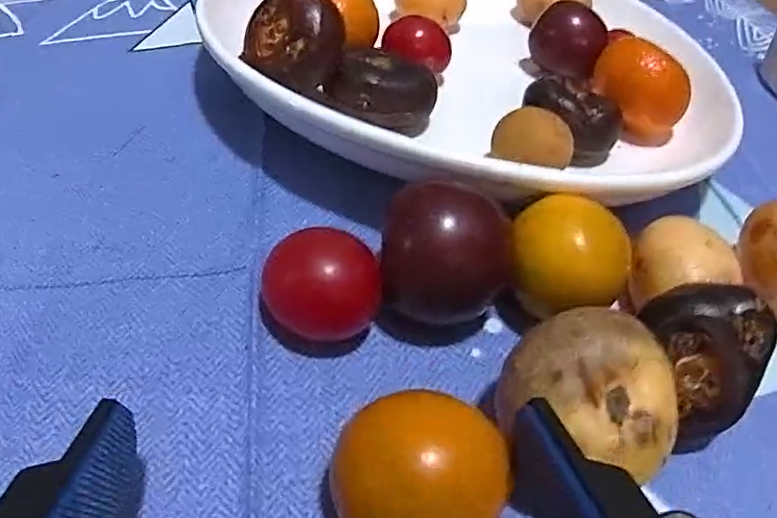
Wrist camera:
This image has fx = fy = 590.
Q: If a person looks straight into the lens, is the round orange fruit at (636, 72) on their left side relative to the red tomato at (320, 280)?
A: Yes.
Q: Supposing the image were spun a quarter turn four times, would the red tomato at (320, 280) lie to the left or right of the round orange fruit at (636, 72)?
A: Left.
